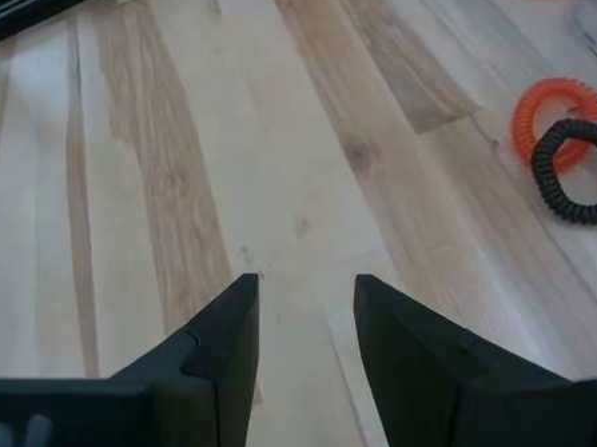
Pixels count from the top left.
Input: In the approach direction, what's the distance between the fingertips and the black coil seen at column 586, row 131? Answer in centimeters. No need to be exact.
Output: 12
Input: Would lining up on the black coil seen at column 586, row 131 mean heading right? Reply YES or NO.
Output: YES
